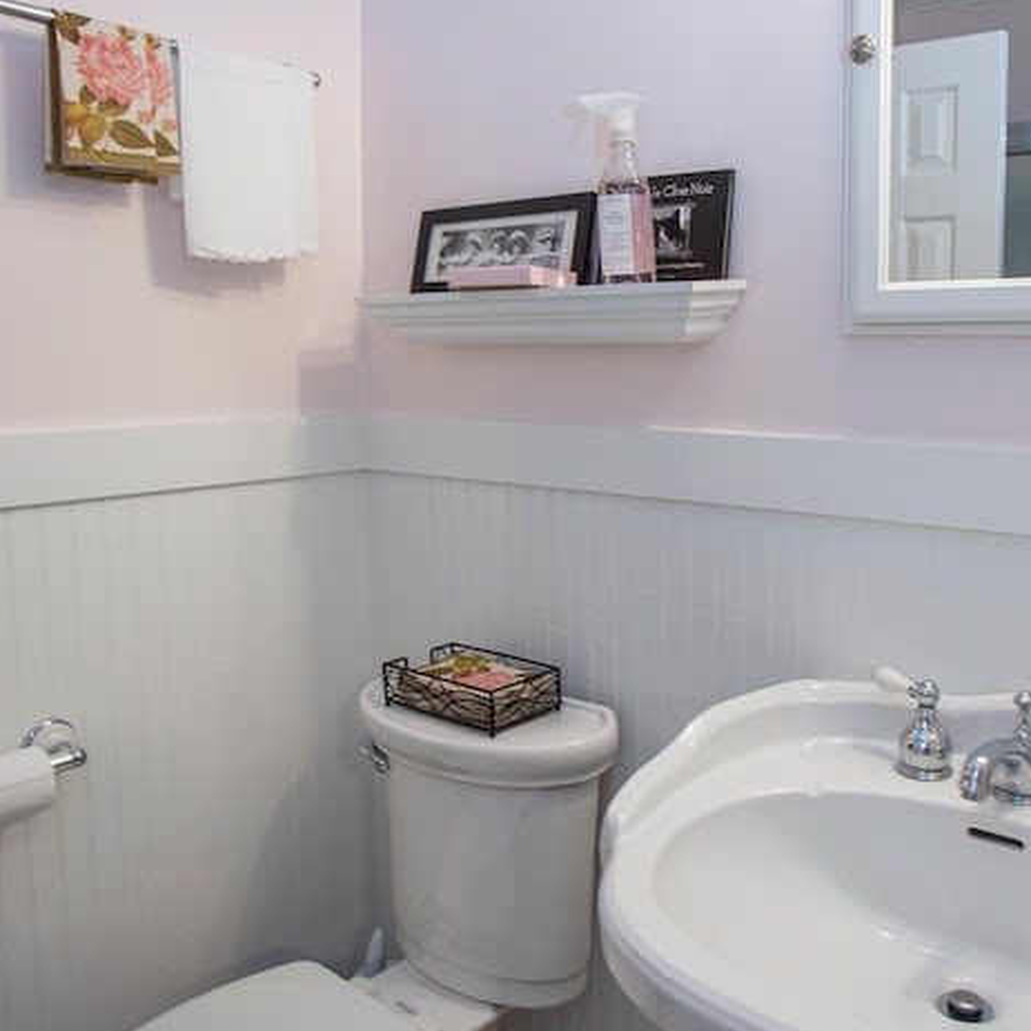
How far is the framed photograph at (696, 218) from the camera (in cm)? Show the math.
Edges: (691, 171), (691, 282)
True size ≈ 13.4 cm
Size in pixels = 282 - 171 = 111 px
Focal length ≈ 1070 px
Depth = focal length · true size / size in pixels = 1070 · 13.4 / 111 = 129.2 cm
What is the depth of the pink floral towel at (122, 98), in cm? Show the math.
Edges: (113, 23), (113, 181)
True size ≈ 18.7 cm
Size in pixels = 181 - 23 = 158 px
Depth = focal length · true size / size in pixels = 1070 · 18.7 / 158 = 126.6 cm
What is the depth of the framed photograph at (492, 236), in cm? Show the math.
Edges: (415, 248), (594, 238)
True size ≈ 24.6 cm
Size in pixels = √((594 - 415)² + (248 - 238)²) = 179 px
Depth = focal length · true size / size in pixels = 1070 · 24.6 / 179 = 147.1 cm
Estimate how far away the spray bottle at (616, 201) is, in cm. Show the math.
Edges: (606, 94), (630, 285)
True size ≈ 22.6 cm
Size in pixels = √((630 - 606)² + (285 - 94)²) = 193 px
Depth = focal length · true size / size in pixels = 1070 · 22.6 / 193 = 125.3 cm
